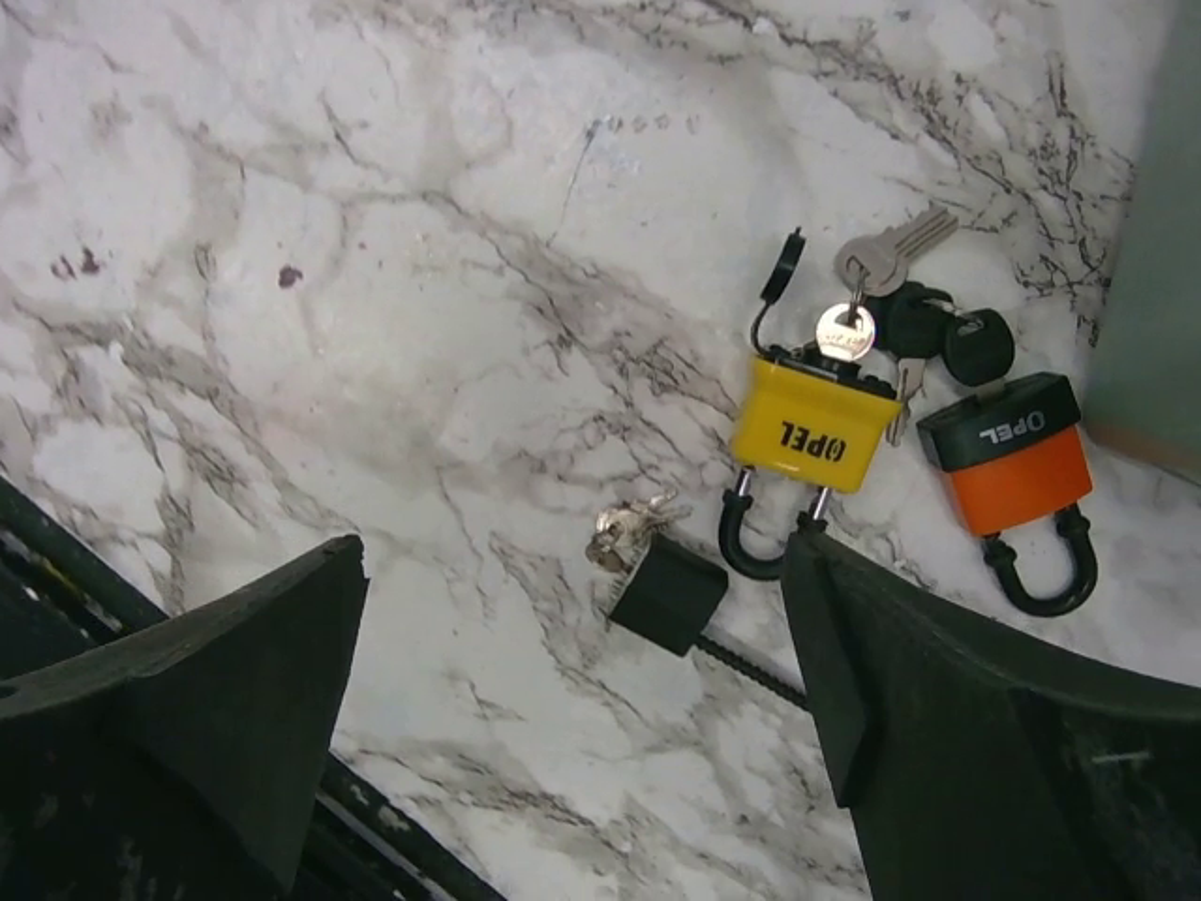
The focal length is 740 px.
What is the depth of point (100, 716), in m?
0.07
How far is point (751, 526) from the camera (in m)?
0.27
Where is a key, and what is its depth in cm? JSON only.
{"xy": [845, 338], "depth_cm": 23.9}
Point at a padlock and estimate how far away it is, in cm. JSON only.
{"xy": [1006, 449], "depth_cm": 23.2}
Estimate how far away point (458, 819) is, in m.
0.29
